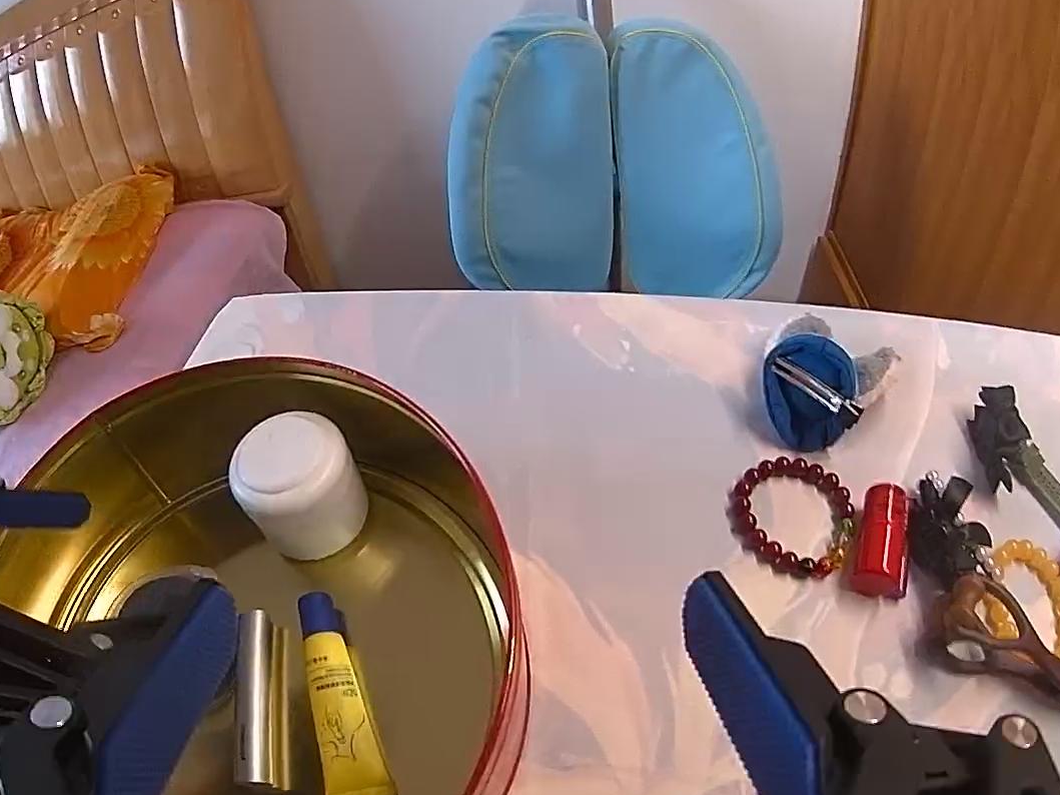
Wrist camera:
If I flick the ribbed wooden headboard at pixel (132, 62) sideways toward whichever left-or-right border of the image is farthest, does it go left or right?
Right
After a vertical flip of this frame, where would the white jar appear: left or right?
Left
